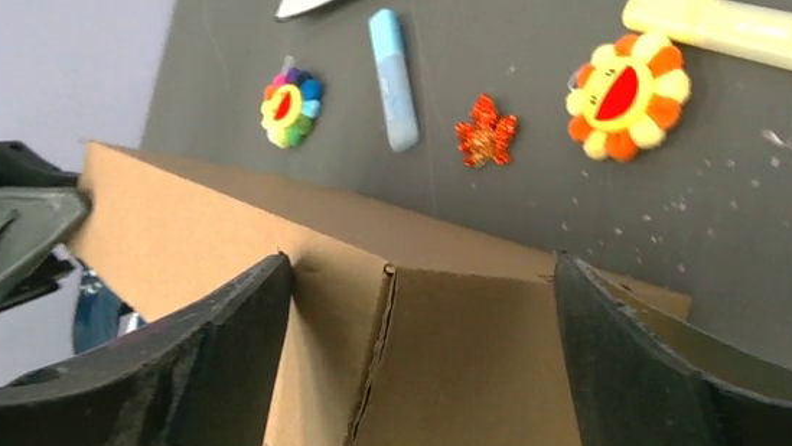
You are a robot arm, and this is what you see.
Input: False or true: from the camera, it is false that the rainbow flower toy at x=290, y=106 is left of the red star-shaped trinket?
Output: false
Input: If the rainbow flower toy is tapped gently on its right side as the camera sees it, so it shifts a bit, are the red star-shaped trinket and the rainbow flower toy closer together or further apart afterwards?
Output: further apart
